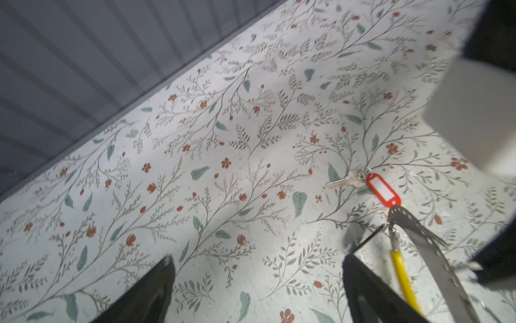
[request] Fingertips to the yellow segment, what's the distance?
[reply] From the fingertips, the distance to the yellow segment comes to 7.3 inches.
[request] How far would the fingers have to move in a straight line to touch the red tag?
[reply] The red tag is located 8.4 inches from the end effector's fingertips.
